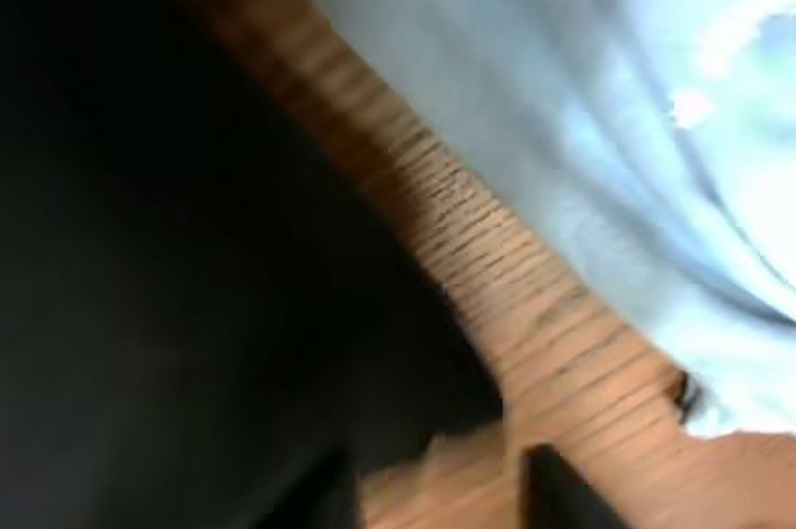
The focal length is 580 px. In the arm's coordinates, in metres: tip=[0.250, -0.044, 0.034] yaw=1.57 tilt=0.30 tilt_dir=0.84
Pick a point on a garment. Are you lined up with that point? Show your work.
Garment: at (725, 102)
Going straight down, the gripper lands at: (402, 324)
Error right in the picture ≈ 0.055 m
Error up in the picture ≈ 0.049 m
Picture right, in the arm's axes = (cos(yaw), sin(yaw)) = (cos(1.57), sin(1.57)) = (0.001, 1.000)
Picture up, in the arm's axes = (-sin(yaw), cos(yaw)) = (-1.000, 0.001)
Move = error right × picture right + error up × picture up = 0.055 × (0.001, 1.000) + 0.049 × (-1.000, 0.001) = (-0.049, 0.055) m
New position = tip + move = (0.250, -0.044) + (-0.049, 0.055) = (0.201, 0.011) m
Distance to move = √((-0.049)² + 0.055²) = 0.074 m
Lined up (within 0.02 m)? 0.074 ≥ 0.02, so no
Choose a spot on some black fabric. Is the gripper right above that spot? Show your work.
Black fabric: at (169, 331)
Going straight down, the gripper lands at: (402, 324)
Error right in the picture ≈ -0.046 m
Error up in the picture ≈ 0.008 m
Picture right, in the arm's axes = (cos(yaw), sin(yaw)) = (cos(1.57), sin(1.57)) = (0.001, 1.000)
Picture up, in the arm's axes = (-sin(yaw), cos(yaw)) = (-1.000, 0.001)
Move = error right × picture right + error up × picture up = -0.046 × (0.001, 1.000) + 0.008 × (-1.000, 0.001) = (-0.008, -0.046) m
New position = tip + move = (0.250, -0.044) + (-0.008, -0.046) = (0.242, -0.090) m
Distance to move = √((-0.008)² + (-0.046)²) = 0.047 m
Lined up (within 0.02 m)? 0.047 ≥ 0.02, so no
